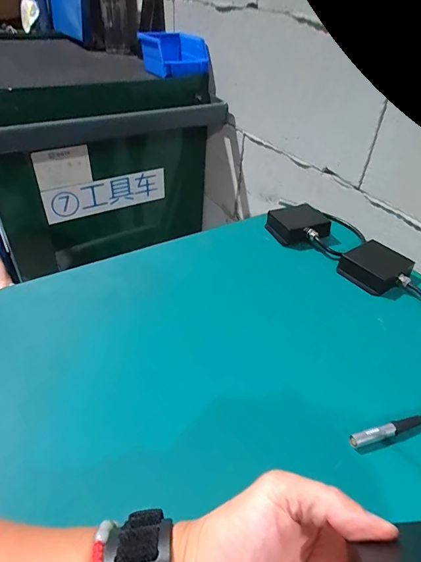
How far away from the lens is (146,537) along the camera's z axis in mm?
200

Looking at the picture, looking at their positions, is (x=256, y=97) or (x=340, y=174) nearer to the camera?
(x=340, y=174)

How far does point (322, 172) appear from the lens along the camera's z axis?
24.03 inches

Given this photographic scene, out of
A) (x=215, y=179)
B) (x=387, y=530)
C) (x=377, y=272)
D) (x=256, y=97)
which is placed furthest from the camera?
(x=215, y=179)

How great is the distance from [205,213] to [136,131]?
31.8 cm

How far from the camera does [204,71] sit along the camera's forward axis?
0.766 metres

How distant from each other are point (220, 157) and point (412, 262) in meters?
0.509

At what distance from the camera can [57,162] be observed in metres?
0.706

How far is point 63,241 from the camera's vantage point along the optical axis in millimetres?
1076

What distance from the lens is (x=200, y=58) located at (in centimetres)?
75.4

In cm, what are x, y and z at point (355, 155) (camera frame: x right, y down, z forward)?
(21.3, -18.4, 54.7)

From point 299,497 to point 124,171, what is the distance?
2.462ft

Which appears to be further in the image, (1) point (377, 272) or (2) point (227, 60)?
(2) point (227, 60)

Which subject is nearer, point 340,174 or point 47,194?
point 340,174

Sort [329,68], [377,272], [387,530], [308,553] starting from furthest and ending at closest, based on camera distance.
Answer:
[329,68] → [377,272] → [308,553] → [387,530]

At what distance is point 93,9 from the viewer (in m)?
0.969

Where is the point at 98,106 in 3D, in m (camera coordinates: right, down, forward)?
(-0.212, -0.331, 0.705)

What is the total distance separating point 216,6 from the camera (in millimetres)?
685

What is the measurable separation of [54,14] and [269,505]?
143.2 cm

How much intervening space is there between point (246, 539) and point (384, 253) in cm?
41.5

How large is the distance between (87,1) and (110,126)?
52.6 centimetres

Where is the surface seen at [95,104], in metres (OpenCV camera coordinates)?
(-0.217, -0.330, 0.699)

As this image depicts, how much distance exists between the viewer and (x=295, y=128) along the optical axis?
62.6cm
